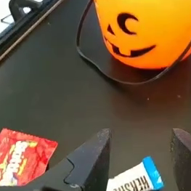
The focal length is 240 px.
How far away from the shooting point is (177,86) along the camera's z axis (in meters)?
0.335

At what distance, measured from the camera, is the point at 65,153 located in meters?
0.289

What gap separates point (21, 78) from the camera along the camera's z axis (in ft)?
1.283

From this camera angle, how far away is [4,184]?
10.19 inches

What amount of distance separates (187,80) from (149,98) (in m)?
0.068

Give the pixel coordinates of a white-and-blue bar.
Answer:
[130,183]

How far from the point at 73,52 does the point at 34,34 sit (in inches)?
4.22

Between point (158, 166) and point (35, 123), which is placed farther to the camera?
point (35, 123)

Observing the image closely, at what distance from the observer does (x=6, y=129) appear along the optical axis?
12.13 inches

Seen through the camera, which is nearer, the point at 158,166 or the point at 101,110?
the point at 158,166

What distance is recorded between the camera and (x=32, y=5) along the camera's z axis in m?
0.508

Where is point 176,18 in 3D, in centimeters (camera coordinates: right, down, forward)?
(9.6, -9.0, 27.1)

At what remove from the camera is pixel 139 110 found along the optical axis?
0.317m

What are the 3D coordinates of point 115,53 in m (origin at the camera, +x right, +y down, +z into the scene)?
(0.031, -0.063, 0.353)

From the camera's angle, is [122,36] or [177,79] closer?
[122,36]

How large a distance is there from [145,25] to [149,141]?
0.462 ft

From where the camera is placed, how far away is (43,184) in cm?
6.0

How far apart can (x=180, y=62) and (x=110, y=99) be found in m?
0.131
